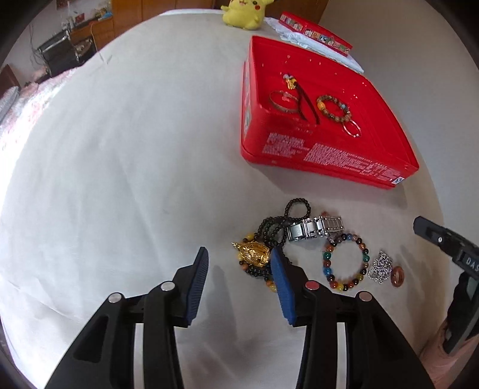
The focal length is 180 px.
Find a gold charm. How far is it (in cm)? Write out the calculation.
Pixel: (253, 253)
Edge pixels: (246, 262), (255, 241)
Apparent span = √((255 − 246)² + (262 − 241)²) = 23 px
Physical span ≈ 1.9 cm
Depth = focal length × physical span / apparent span = 180 × 1.9 / 23 = 14.9 cm
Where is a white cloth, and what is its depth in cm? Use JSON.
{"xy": [133, 176], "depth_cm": 15.4}
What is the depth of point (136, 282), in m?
0.122
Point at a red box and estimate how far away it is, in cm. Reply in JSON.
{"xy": [380, 158], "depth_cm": 15.5}
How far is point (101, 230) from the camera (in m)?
0.129
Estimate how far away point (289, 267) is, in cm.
9.4
